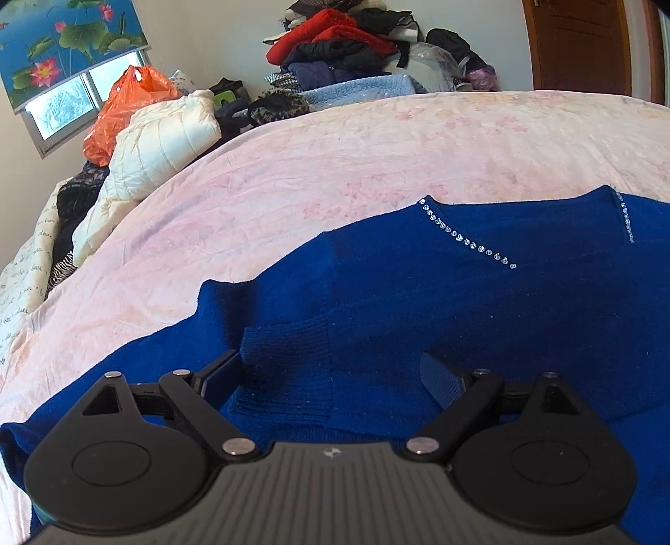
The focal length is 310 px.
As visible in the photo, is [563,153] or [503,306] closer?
[503,306]

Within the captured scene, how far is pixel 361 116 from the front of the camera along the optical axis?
504mm

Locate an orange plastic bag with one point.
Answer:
(126, 105)

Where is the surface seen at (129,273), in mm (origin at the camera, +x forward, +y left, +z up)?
(334, 255, 6)

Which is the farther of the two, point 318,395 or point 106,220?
point 106,220

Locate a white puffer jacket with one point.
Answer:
(155, 155)

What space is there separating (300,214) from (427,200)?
0.126 meters

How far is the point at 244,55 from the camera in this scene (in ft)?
6.661

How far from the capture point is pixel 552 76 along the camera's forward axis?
1.425 metres

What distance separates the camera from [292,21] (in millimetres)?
1482

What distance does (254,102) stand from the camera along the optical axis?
0.669 meters

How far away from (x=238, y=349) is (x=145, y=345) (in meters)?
0.099

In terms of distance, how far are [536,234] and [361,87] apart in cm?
75.8

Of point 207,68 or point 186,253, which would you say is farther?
point 207,68

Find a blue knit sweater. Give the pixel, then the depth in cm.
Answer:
(440,294), 18.8 cm

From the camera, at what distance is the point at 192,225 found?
36.5cm

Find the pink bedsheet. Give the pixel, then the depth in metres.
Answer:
(377,159), 0.355 metres

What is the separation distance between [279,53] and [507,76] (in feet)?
5.097

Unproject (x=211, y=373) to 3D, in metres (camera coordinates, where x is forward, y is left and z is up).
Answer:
(0.108, 0.046, -0.036)

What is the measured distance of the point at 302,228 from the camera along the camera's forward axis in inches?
11.38

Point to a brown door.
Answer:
[582, 42]

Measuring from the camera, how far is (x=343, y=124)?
1.623ft
